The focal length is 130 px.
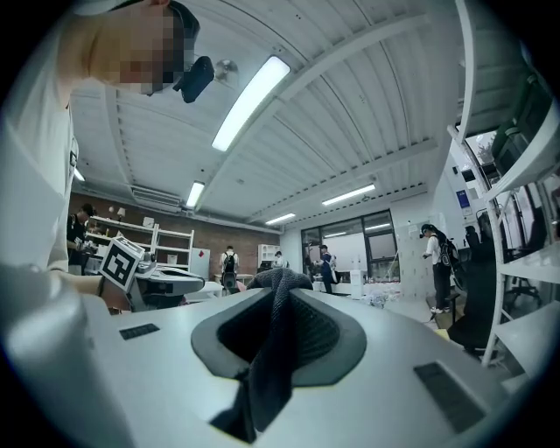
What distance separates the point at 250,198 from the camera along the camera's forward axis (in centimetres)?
360.4

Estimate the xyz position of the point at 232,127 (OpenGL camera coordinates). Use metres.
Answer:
(-0.507, 1.020, -1.171)

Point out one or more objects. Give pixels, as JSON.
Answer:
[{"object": "cloth", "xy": [272, 350]}]

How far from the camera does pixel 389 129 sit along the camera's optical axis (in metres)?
1.366

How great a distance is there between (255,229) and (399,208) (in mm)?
5139

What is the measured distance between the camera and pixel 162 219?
3.294 m

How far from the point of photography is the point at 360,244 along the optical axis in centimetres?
393.9

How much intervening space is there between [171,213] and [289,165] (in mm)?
3734

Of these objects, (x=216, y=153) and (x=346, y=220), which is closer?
(x=216, y=153)

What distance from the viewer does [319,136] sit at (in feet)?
5.637

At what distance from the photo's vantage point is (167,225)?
3.380m

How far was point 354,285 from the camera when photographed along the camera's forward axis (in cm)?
330.4

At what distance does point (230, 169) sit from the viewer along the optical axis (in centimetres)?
240.5

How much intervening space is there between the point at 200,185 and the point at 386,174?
3866mm

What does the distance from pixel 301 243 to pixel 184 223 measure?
4346 mm

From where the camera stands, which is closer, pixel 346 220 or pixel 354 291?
pixel 354 291

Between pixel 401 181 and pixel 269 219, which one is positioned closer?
pixel 401 181

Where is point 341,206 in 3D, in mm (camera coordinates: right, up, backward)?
(2050, 569, -4179)
